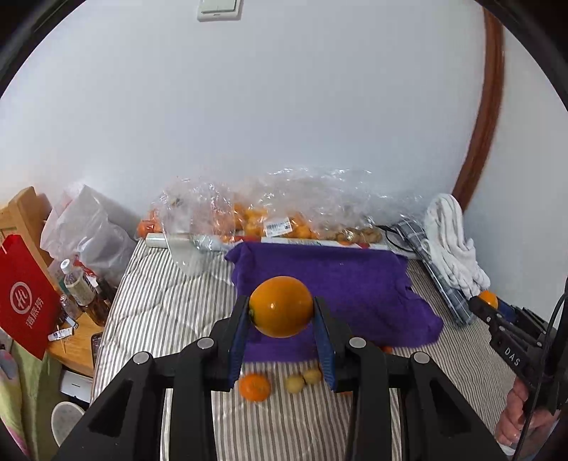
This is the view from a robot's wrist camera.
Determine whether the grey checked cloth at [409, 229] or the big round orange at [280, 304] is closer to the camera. The big round orange
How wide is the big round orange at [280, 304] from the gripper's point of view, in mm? 33 mm
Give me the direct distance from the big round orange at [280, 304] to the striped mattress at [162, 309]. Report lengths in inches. 11.9 in
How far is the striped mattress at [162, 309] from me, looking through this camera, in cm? 31.7 cm
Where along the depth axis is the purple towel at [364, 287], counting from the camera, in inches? 15.9 in
